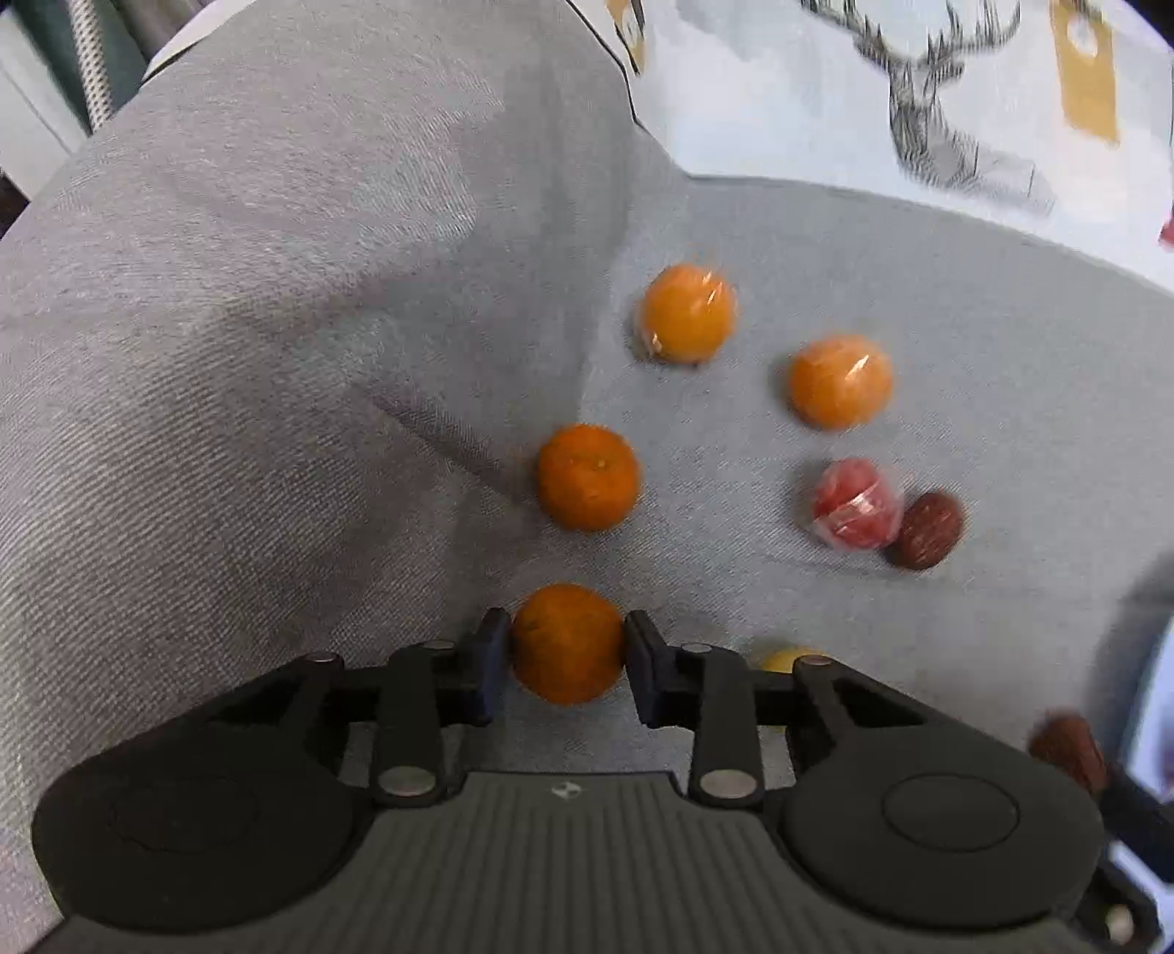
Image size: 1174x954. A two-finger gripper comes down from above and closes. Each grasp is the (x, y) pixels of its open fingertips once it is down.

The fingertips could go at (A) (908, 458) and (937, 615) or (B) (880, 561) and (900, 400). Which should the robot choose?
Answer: A

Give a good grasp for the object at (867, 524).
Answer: [[829, 455], [929, 594]]

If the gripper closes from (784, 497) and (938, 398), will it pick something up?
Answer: No

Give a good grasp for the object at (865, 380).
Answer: [[761, 455], [892, 341]]

